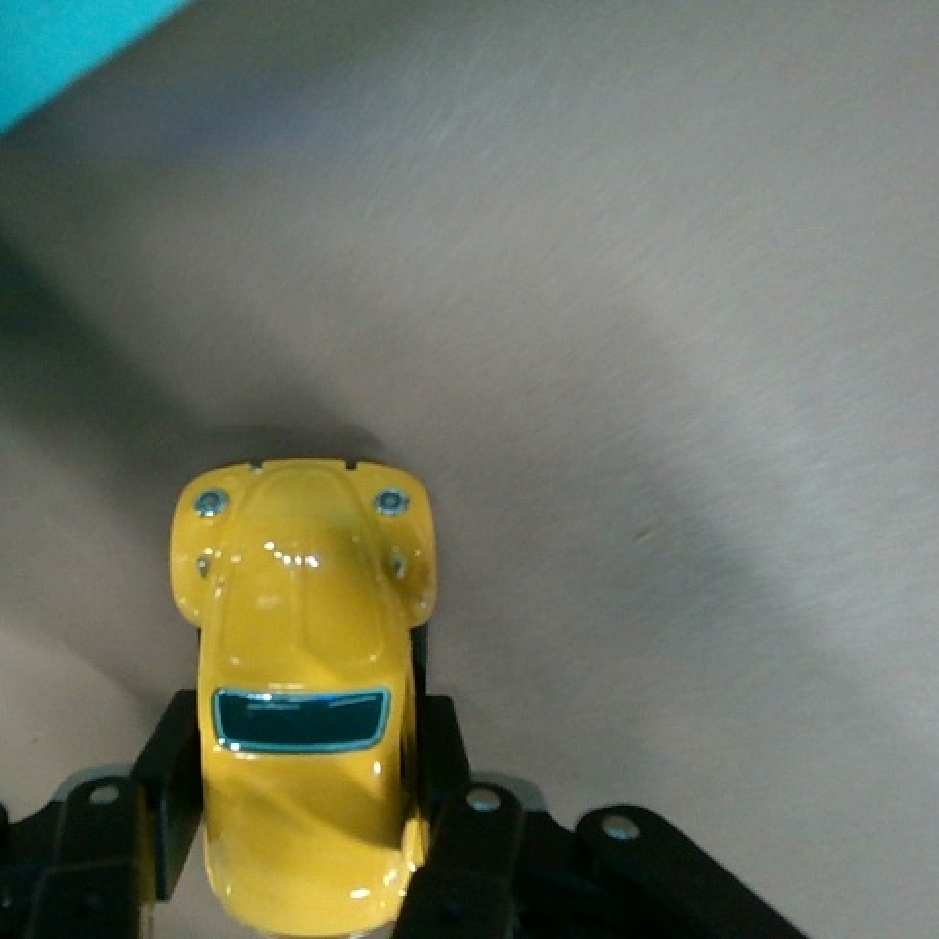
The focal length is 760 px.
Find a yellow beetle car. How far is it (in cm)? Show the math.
Location: (304, 558)
Edges: (198, 698), (413, 698)
Apparent span = 413 - 198 = 215 px
Physical span ≈ 3.7 cm
Distance = focal length · physical span / apparent span = 760 · 3.7 / 215 = 13.1 cm
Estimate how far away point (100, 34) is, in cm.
12.4
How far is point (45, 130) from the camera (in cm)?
13.1
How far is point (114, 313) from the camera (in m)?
0.141
